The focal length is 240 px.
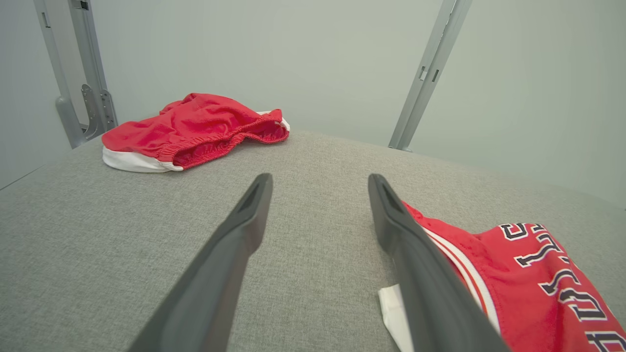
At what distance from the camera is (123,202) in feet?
0.760

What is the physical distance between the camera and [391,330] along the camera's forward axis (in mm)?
181

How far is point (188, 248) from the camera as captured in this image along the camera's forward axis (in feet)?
0.675

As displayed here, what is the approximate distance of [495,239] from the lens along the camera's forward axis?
0.776 ft

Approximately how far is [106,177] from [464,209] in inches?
17.40

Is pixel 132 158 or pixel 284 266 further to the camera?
pixel 132 158

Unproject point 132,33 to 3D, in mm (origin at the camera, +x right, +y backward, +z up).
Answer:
(-486, -622, 366)

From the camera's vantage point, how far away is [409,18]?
56.4 centimetres

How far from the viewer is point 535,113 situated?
2.113 feet

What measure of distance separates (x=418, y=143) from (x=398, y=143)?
0.059 metres

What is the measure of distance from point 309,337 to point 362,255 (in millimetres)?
88

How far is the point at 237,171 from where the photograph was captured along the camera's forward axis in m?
0.302

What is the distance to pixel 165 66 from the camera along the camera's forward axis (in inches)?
26.27

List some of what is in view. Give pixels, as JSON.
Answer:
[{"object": "jersey", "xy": [527, 274]}]

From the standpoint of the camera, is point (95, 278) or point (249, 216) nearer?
point (249, 216)

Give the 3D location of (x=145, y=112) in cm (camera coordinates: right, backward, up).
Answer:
(-52.6, -74.5, 17.7)

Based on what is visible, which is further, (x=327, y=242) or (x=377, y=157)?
(x=377, y=157)

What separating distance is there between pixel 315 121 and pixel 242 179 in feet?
1.525
